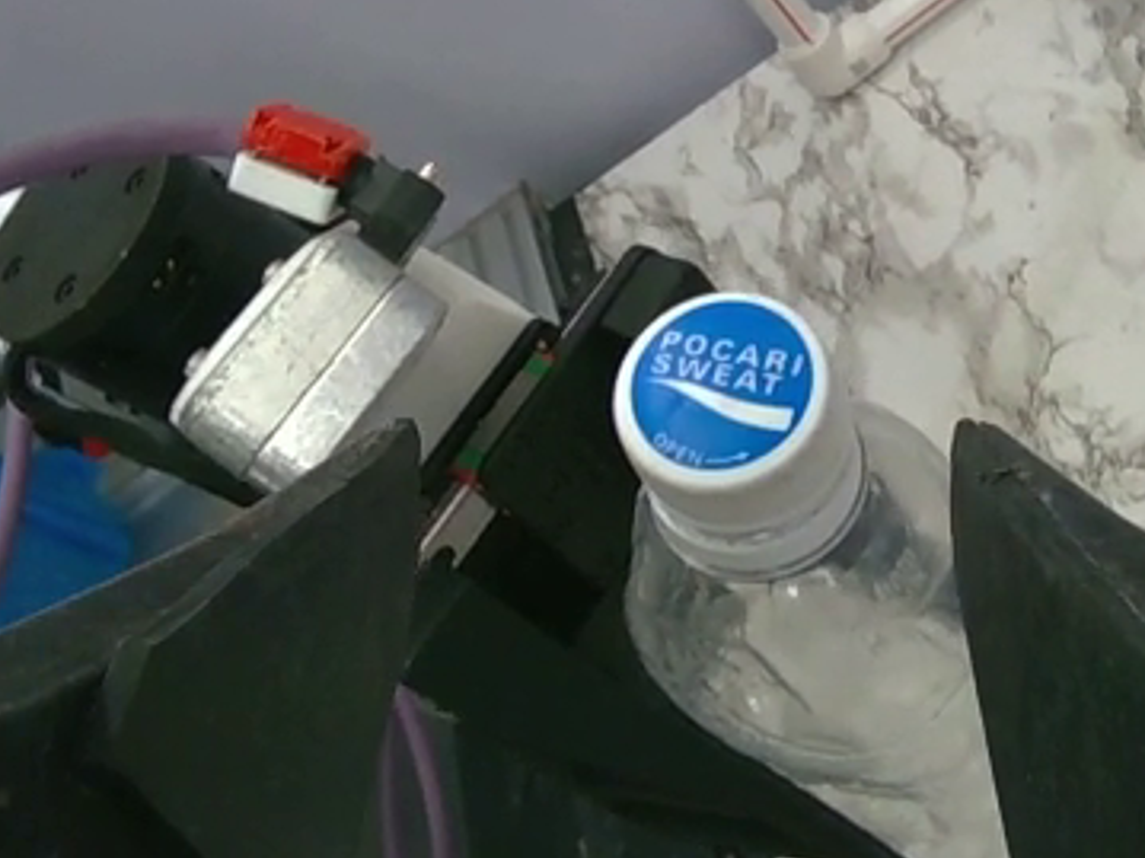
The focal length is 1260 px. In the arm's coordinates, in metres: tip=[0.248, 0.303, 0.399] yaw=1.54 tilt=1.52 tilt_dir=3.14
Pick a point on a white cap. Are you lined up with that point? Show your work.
White cap: pixel (731, 403)
Spot straight below the gripper: (755, 509)
Gap right in the picture ≈ 0.003 m
Gap up in the picture ≈ 0.010 m
Picture right, in the arm's axes = (cos(yaw), sin(yaw)) = (cos(1.54), sin(1.54)) = (0.031, 1.000)
Picture up, in the arm's axes = (-sin(yaw), cos(yaw)) = (-1.000, 0.031)
Move = gap right × picture right + gap up × picture up = 0.003 × (0.031, 1.000) + 0.010 × (-1.000, 0.031) = (-0.010, 0.003) m
New position = tip + move = (0.248, 0.303) + (-0.010, 0.003) = (0.238, 0.306) m
Length of the move = √((-0.010)² + 0.003²) = 0.010 m
Lined up (within 0.02 m)? 0.010 < 0.02, so yes
